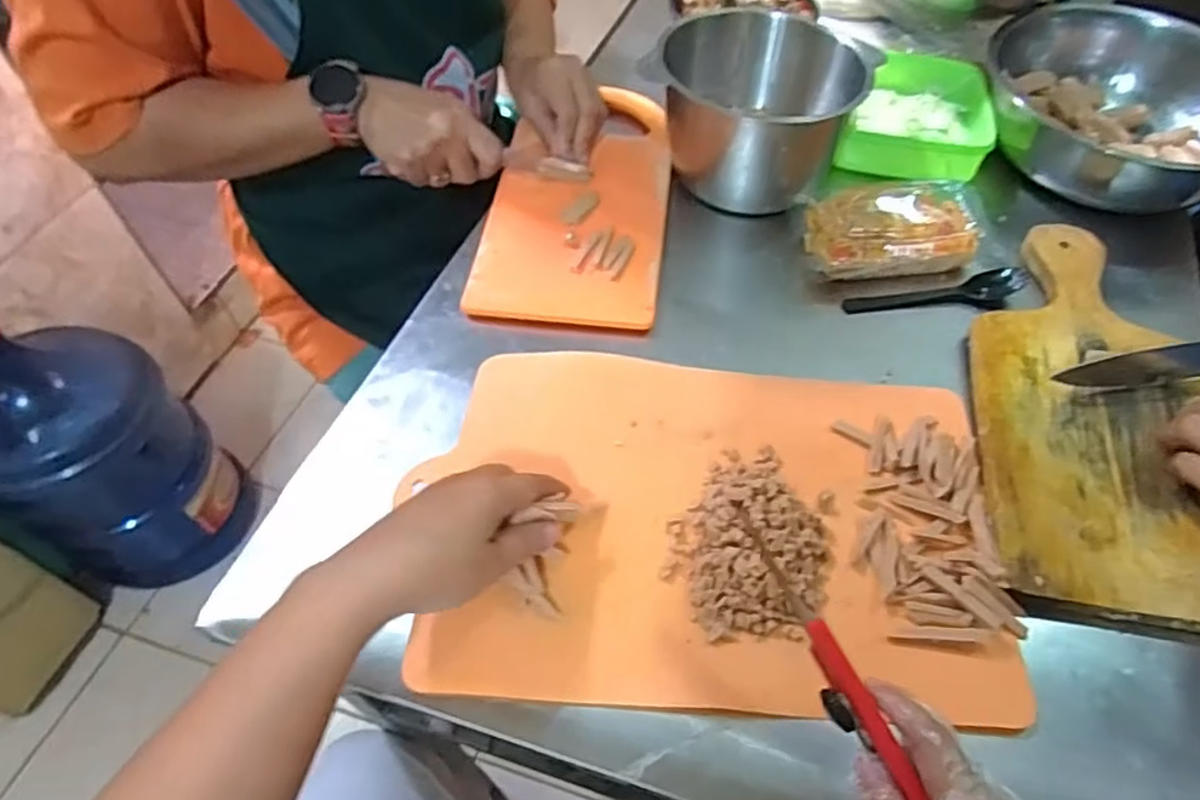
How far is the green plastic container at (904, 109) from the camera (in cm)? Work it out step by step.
Endpoints: (840, 137), (996, 137)
Actual size ~ 14.9 cm
Size in the image = 996 - 840 = 156 px
Focal length ~ 720 px
Distance from the camera = focal length * actual size / size in the image = 720 * 14.9 / 156 = 68.8 cm
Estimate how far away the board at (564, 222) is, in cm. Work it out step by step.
Endpoints: (599, 87), (597, 329)
Actual size ~ 20.5 cm
Size in the image = sqrt((599 - 597)**2 + (329 - 87)**2) = 242 px
Distance from the camera = focal length * actual size / size in the image = 720 * 20.5 / 242 = 61.0 cm
